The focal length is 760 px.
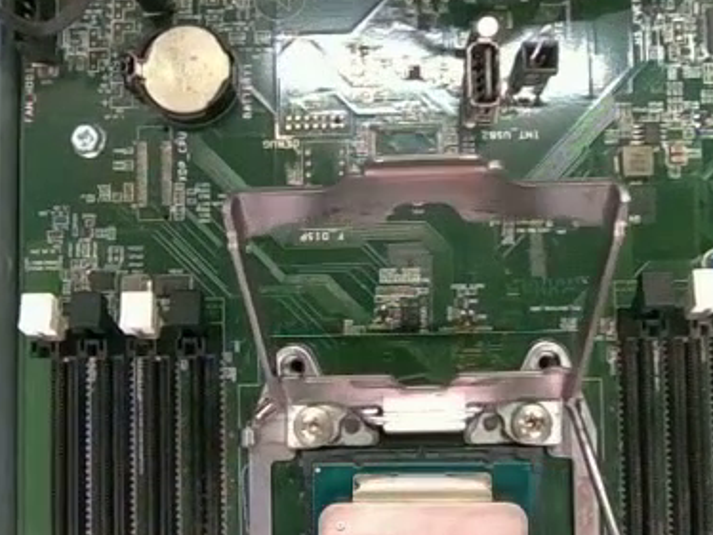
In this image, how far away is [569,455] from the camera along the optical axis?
6.34 inches

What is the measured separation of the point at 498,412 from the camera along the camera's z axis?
0.160 meters

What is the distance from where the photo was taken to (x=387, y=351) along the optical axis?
167mm

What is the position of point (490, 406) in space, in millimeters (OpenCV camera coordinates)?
(29, 30, 160)

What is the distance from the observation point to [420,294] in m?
0.168

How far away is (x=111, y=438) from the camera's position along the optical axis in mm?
166

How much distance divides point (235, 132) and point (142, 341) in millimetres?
51

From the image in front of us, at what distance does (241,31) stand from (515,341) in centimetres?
9.4

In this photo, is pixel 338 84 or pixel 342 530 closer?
pixel 342 530

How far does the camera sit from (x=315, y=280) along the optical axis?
0.169 metres

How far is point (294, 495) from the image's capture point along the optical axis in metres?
0.162

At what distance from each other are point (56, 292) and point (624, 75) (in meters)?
0.137

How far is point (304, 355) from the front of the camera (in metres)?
0.168

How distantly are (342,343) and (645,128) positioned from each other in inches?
3.26

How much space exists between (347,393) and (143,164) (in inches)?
2.72

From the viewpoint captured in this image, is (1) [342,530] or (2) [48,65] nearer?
(1) [342,530]

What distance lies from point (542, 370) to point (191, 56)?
0.339 ft

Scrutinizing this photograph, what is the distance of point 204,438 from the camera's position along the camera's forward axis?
0.166 meters

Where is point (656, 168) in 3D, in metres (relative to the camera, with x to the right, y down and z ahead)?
(0.067, -0.022, 0.167)

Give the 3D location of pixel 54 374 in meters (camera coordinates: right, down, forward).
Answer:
(-0.066, 0.024, 0.167)
